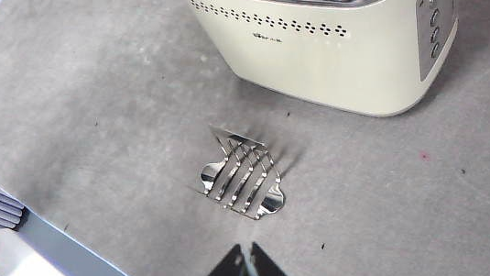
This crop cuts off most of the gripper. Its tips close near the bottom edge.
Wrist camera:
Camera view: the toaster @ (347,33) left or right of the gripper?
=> right
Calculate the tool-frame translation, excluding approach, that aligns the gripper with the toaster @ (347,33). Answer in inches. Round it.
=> right: 3 inches, up: 2 inches
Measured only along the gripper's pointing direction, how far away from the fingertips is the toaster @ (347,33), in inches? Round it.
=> approximately 9 inches
